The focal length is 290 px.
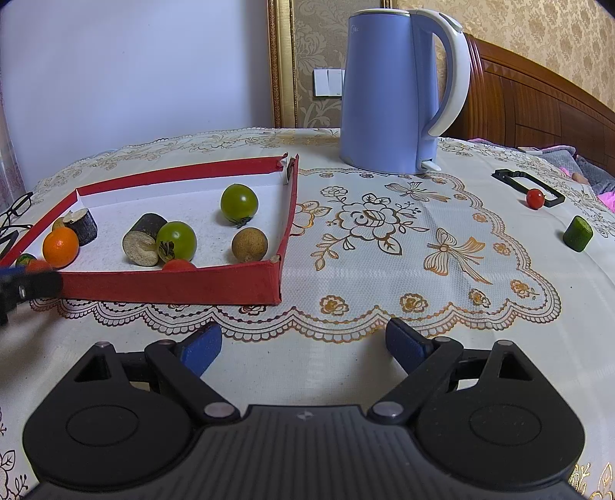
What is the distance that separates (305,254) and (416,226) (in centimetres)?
10.7

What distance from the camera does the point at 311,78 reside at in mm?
739

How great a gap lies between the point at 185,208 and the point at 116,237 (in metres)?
0.08

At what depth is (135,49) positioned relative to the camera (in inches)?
25.63

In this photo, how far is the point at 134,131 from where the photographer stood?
2.684 ft

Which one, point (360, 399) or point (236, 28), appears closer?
point (360, 399)

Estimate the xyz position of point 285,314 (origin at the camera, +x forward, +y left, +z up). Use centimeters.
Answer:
(17.2, 1.2, -3.5)

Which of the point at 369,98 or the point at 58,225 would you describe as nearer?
the point at 58,225

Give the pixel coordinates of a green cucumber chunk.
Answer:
(577, 234)

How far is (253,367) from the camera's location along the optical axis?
14.1 cm

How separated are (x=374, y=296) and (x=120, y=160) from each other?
1.944 ft

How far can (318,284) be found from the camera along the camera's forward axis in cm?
19.2

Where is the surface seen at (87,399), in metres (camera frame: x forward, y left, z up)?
(0.048, 0.052, -0.034)

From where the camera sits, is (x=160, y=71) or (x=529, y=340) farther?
(x=160, y=71)

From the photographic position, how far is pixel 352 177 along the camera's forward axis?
0.34 meters

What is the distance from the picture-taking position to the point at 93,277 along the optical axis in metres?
0.15

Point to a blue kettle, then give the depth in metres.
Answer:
(388, 89), 0.296 metres

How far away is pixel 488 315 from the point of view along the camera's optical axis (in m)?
0.16

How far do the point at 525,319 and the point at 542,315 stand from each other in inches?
0.73

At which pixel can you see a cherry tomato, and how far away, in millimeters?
[535, 199], 273 millimeters
